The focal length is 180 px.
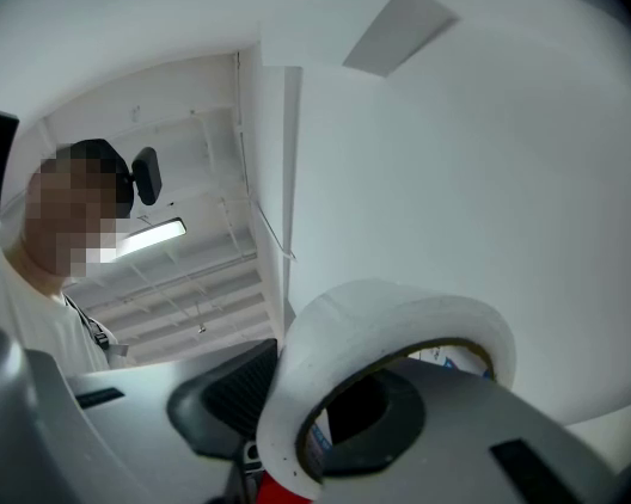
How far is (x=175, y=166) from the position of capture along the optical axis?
4.870 ft

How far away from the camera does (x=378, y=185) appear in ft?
1.88

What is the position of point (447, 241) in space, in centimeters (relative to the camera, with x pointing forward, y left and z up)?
(41.7, -33.9, 2.6)

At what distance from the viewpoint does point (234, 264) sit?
9.822 feet

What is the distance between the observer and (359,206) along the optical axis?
2.267 feet

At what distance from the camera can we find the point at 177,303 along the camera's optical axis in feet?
9.91

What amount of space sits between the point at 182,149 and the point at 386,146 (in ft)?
6.47

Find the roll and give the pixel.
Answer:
[390,317]

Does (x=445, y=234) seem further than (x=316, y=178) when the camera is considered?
No

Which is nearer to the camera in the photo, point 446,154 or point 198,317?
point 446,154

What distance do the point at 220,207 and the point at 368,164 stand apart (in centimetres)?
218.1

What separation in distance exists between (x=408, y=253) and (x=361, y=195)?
270 mm

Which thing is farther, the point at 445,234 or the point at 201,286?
the point at 201,286

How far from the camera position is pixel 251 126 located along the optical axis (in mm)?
1235

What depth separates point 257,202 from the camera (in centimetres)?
190.2

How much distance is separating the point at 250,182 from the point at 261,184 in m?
0.41

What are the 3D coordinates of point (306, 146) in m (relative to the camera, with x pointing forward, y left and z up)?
(0.851, 0.037, 0.543)

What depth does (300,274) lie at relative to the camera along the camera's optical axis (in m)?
1.59
